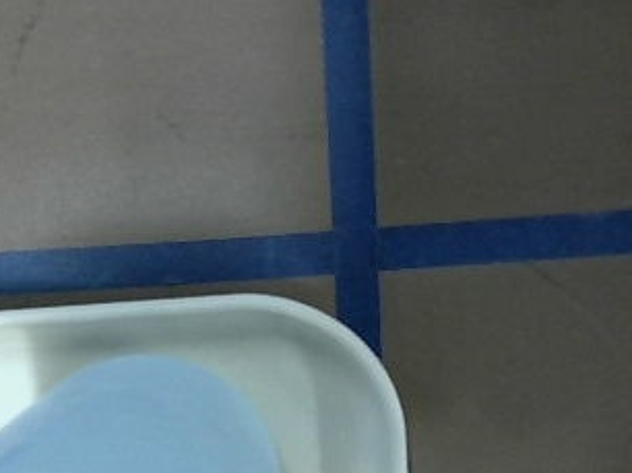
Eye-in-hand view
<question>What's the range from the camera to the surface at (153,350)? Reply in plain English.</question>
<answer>Roughly 214 mm from the viewpoint.</answer>
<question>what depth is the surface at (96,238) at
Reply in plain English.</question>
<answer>Looks like 214 mm.</answer>
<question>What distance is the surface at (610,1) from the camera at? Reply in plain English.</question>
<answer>The depth is 211 mm.</answer>
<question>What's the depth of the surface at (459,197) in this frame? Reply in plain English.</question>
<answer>I'd say 215 mm.</answer>
